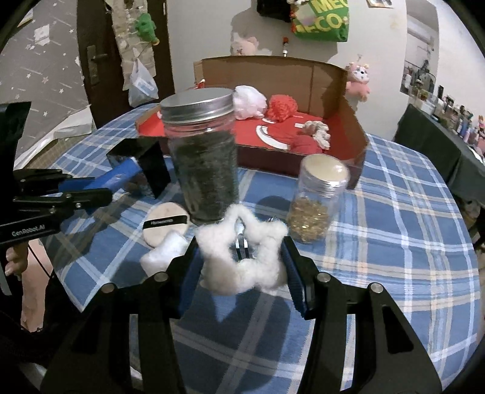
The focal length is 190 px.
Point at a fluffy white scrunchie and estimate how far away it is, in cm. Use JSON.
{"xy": [226, 277], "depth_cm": 9.3}
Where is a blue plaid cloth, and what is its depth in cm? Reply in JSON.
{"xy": [398, 233], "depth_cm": 16.5}
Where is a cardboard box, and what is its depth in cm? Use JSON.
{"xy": [315, 84], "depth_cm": 35.1}
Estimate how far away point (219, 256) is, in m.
0.101
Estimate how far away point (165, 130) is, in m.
0.126
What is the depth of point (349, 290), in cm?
6.6
